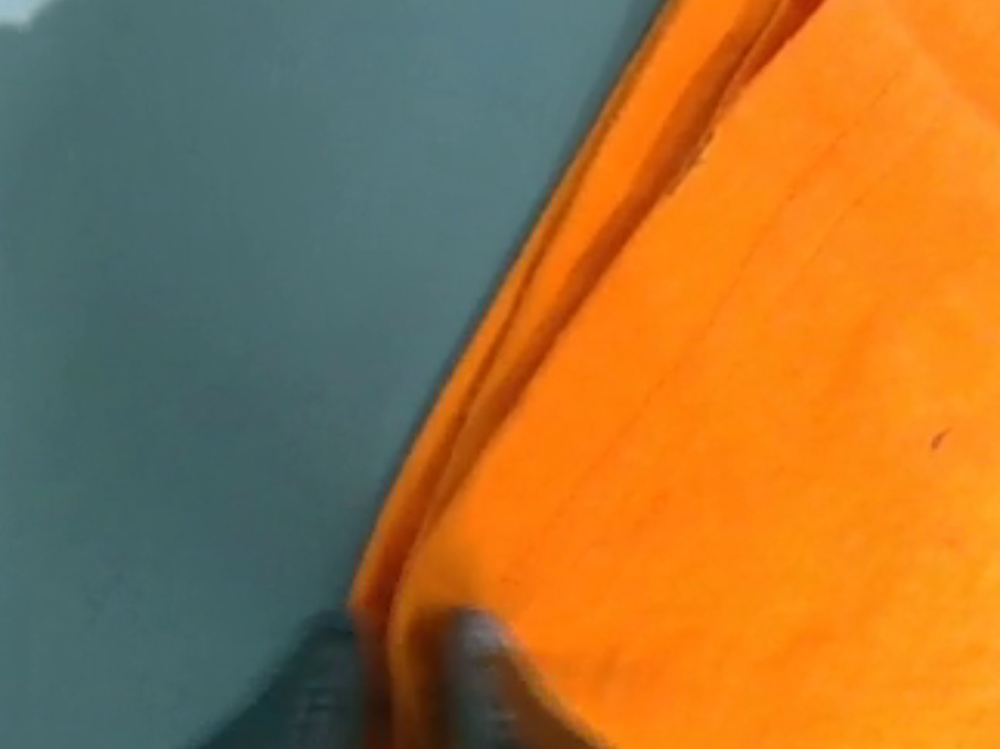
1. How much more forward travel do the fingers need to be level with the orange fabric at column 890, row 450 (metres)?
about 0.023 m
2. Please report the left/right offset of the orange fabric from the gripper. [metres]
right: 0.063 m
